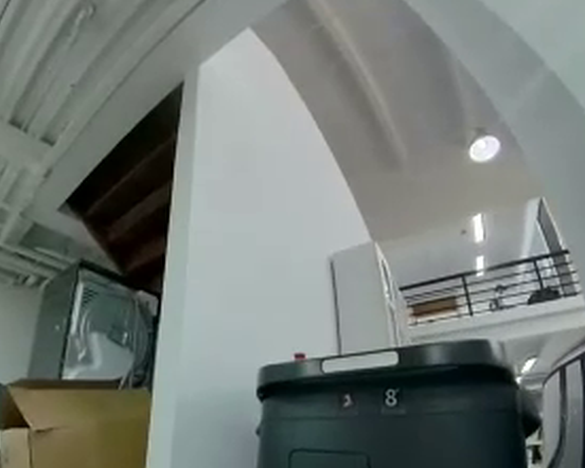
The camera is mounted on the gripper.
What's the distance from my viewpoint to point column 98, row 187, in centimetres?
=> 205.1
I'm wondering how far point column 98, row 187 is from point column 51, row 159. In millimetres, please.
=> 445
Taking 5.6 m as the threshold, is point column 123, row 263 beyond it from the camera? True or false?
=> False.
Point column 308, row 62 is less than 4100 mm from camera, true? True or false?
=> False.
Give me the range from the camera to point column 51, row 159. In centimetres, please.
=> 163.6
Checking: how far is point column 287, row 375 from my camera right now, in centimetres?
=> 57.8
